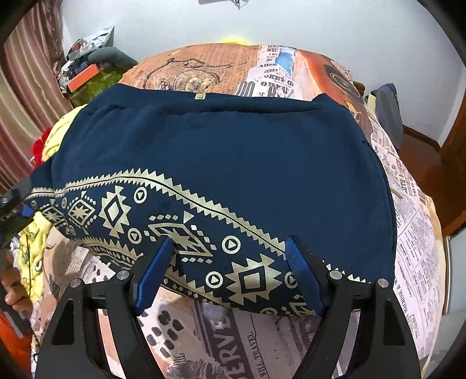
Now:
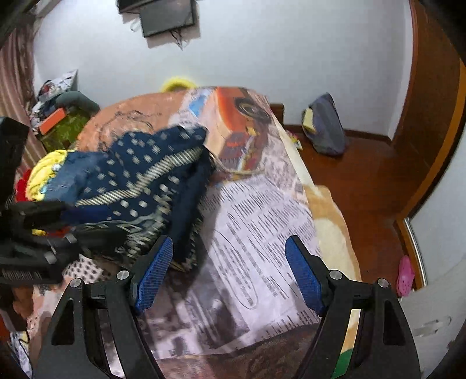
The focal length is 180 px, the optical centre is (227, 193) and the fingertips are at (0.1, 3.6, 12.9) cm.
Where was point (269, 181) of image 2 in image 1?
[393, 179]
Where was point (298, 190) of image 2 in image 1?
[421, 199]
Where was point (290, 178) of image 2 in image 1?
[409, 181]
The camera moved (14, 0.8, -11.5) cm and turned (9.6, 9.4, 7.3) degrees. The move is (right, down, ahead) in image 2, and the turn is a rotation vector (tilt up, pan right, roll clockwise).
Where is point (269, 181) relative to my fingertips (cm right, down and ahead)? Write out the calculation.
In image 1: (393, 179)
Lens distortion: too large to triangulate
Estimated depth ≈ 34.2 cm
Right of the camera ≈ 8.3 cm
Down from the camera ≈ -2.3 cm
Offset = (right, down, depth) - fingertips = (8.3, -2.3, 34.2) - (0.1, 3.6, 12.9) = (8.2, -5.9, 21.3) cm
Between the fingers? no
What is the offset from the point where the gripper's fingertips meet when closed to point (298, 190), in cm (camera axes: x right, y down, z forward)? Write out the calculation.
In image 1: (421, 199)
Lens distortion: too large to triangulate
Estimated depth ≈ 30.9 cm
Right of the camera ≈ 12.9 cm
Down from the camera ≈ -0.5 cm
Offset = (right, down, depth) - fingertips = (12.9, -0.5, 30.9) - (0.1, 3.6, 12.9) = (12.8, -4.1, 18.0) cm
Between the fingers? no
